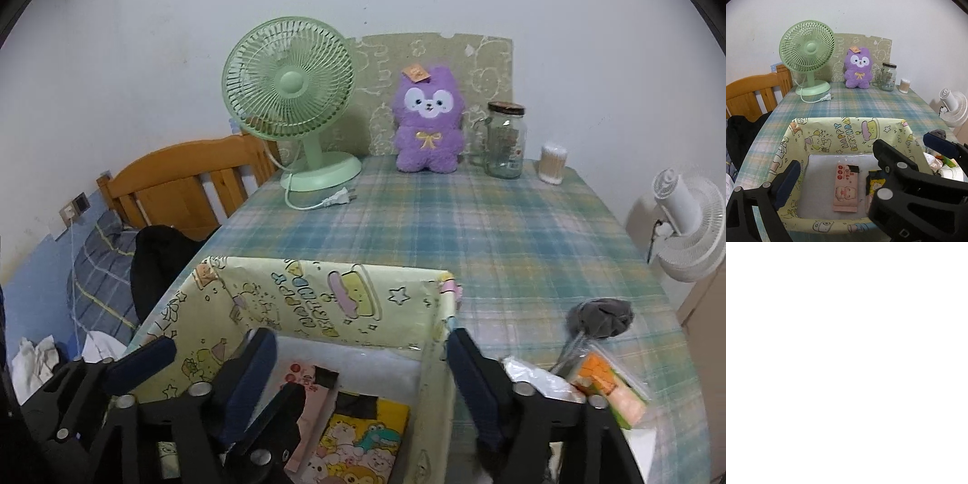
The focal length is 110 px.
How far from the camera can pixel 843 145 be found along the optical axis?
20.3 cm

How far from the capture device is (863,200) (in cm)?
15.4

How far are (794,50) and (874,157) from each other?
0.408 m

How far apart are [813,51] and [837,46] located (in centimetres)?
22.9

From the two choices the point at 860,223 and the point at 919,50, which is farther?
the point at 919,50

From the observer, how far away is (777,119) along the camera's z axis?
33.3 centimetres

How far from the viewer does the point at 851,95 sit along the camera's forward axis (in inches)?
18.77

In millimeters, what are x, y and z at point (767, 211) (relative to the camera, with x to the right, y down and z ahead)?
(-44, 50, 37)

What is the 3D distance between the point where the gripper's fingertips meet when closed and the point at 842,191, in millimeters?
77

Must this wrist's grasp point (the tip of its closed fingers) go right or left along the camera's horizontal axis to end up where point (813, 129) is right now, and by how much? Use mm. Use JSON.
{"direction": "left", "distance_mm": 49}

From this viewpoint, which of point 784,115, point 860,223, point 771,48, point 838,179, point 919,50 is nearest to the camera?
point 860,223

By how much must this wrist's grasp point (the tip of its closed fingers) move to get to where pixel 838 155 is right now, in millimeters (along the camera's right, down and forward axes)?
(-9, 24, 94)

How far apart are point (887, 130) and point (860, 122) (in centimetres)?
5.0

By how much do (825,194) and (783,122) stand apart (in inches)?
10.23

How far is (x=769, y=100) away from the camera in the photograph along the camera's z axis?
1.977 ft

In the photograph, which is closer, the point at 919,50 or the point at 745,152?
the point at 745,152

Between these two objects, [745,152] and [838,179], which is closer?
[838,179]

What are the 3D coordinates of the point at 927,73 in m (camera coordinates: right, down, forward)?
(0.555, -0.339, 0.594)

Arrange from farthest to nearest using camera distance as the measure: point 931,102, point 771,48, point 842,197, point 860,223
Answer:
1. point 931,102
2. point 771,48
3. point 842,197
4. point 860,223

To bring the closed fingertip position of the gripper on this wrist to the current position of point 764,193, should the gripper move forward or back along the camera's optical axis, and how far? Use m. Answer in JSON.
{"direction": "back", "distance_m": 0.077}

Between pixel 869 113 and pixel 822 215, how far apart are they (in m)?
0.316

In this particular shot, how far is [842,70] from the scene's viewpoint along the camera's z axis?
23.13 inches

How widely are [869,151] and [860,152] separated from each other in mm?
18

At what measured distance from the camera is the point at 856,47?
496 mm

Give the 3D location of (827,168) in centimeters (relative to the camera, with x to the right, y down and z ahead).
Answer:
(-3.7, 9.0, 20.1)

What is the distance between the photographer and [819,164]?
0.206m

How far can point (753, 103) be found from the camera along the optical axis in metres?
0.590
